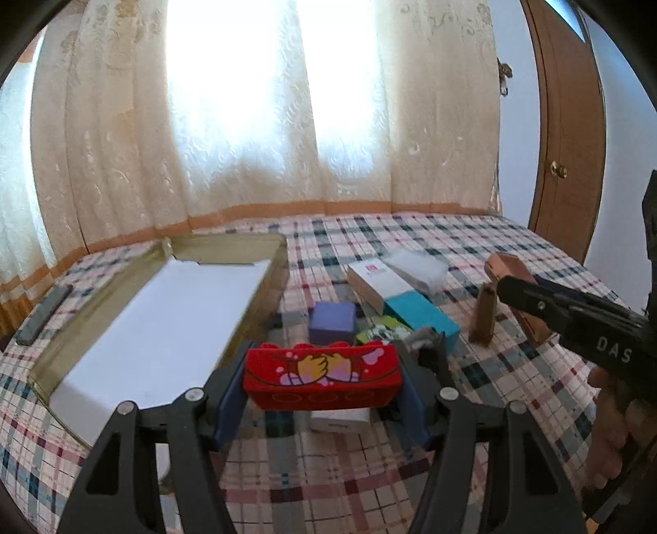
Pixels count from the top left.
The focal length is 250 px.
The distance separating the red toy brick at (322, 376) and the purple block at (333, 323) is roughly 121 millimeters.
The purple block at (333, 323) is at a depth of 211 millimeters.
The camera is separated from the open gold tin box at (156, 312) by 241 millimeters.
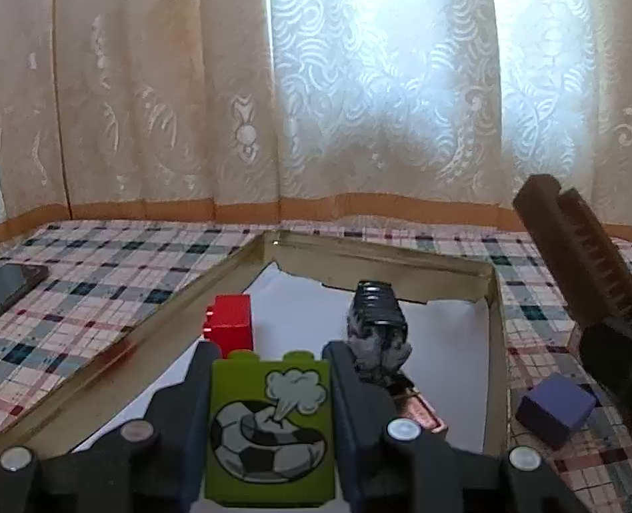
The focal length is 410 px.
The distance separating the dark toy at (379, 335) and point (99, 419) is roughly 153 millimeters.
The purple block at (559, 405) is at a depth of 195 millimeters.
The camera is separated from point (83, 191) by 501 millimeters.
